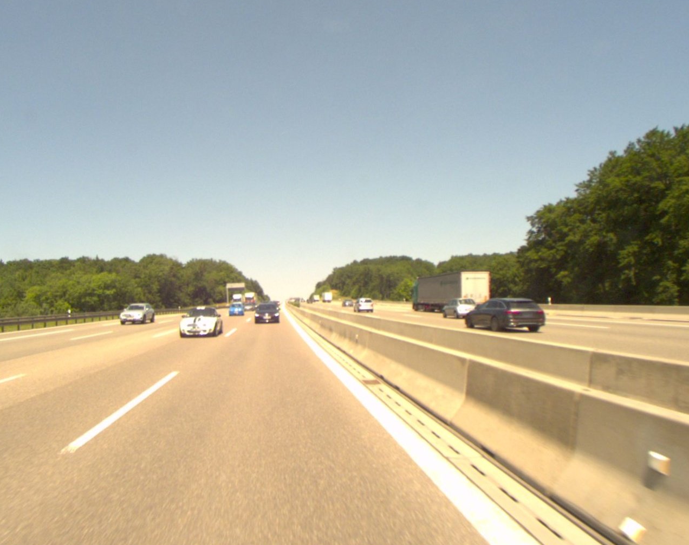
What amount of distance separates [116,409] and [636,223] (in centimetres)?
7251

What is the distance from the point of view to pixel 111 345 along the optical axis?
61.2 feet

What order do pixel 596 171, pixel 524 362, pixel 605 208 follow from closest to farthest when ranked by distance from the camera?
1. pixel 524 362
2. pixel 605 208
3. pixel 596 171

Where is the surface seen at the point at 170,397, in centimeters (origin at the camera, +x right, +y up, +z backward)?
(-316, -224, -828)

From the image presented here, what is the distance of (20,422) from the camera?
6447mm

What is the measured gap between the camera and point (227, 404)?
305 inches

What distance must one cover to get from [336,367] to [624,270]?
248ft

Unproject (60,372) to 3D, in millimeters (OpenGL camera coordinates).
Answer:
(-7201, -2512, -11251)

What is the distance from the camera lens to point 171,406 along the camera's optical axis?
7.62 meters

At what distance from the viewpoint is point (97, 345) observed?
1868 centimetres

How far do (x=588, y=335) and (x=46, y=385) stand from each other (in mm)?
19982

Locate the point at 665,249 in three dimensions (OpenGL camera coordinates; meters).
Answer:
(37.25, 2.34, -66.77)

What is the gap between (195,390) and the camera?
9.00m

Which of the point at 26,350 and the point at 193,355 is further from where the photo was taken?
the point at 26,350

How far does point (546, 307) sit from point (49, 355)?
1787 centimetres

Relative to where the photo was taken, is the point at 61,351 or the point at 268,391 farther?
the point at 61,351

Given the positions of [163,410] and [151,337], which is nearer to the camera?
[163,410]

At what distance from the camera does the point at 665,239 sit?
67.1 meters

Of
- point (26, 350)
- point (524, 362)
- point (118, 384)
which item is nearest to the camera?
point (524, 362)

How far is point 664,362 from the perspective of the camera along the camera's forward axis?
517 inches

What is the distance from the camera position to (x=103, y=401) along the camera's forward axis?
792 centimetres

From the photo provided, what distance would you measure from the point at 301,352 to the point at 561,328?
31.9ft

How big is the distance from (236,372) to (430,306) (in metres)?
45.6
